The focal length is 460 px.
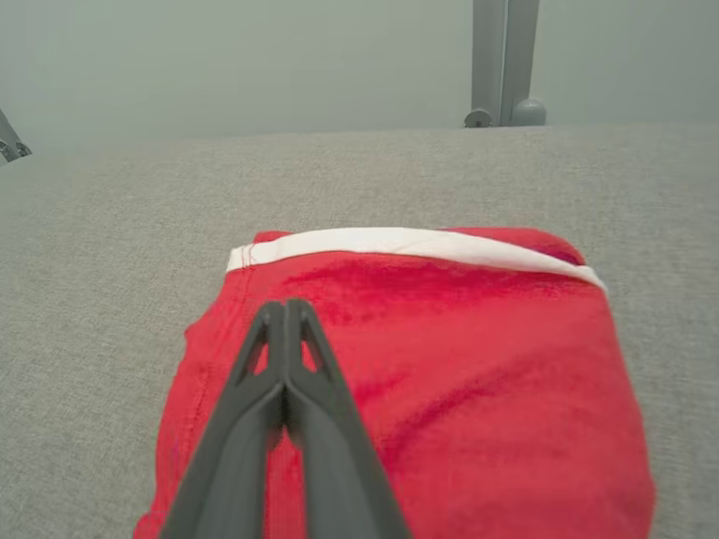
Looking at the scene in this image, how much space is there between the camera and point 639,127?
36.2 cm

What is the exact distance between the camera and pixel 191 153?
1.406 feet

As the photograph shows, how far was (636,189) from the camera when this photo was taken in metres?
0.298

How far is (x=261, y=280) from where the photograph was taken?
0.215 meters

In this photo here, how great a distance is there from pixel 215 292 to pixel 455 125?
0.534 m

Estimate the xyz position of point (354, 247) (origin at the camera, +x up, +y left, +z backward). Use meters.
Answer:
(0.010, 0.003, -0.208)

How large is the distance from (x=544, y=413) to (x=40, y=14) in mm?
945

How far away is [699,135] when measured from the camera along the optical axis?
34.2 cm

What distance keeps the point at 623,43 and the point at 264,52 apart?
1.489 ft

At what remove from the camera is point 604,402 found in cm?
16.8

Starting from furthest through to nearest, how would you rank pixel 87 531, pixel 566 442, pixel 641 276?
pixel 641 276 → pixel 87 531 → pixel 566 442

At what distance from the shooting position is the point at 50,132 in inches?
35.01

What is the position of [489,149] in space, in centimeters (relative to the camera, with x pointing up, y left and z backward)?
(8.6, -9.1, -35.8)

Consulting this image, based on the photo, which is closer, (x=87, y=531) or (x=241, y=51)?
(x=87, y=531)

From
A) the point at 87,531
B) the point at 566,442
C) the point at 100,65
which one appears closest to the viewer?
the point at 566,442

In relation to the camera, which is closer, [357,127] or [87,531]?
[87,531]

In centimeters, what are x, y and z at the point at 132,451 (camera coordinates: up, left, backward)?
(-8.6, 10.5, -20.0)

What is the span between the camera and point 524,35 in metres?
0.614

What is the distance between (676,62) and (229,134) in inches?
24.26

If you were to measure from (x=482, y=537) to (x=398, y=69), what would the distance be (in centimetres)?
63.2

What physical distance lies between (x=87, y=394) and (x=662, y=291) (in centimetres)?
28.5

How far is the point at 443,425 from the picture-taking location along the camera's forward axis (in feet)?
0.516

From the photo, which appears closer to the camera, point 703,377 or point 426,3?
point 703,377
